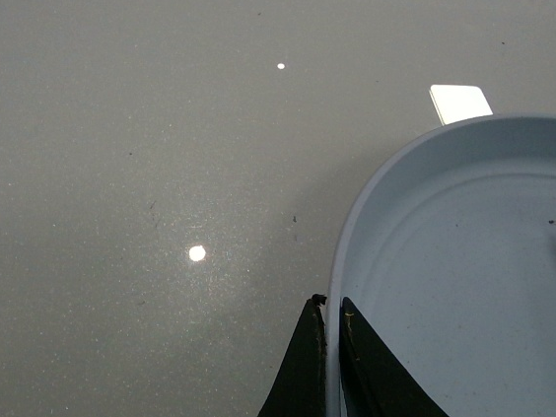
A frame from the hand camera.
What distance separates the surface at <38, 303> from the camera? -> roughly 0.122 meters
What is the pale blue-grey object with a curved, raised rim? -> A plate or shallow dish
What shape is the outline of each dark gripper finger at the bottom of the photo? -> Each finger has a tapered outline that narrows to a point at the top.
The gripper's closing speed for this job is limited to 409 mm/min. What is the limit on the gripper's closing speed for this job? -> The gripper's closing speed is limited to 409 mm/min.
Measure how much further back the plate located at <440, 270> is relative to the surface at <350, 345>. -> roughly 0.048 meters
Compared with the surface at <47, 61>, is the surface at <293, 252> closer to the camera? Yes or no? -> yes
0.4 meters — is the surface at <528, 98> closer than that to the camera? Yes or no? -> yes
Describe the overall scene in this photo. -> A glossy grey surface with scattered dark specks fills much of the view and reflects a few bright lights. A pale blue-grey dish with a raised rim is partly visible on the right. Two dark pointed gripper fingers reach in from the bottom edge, one on each side of the rim.
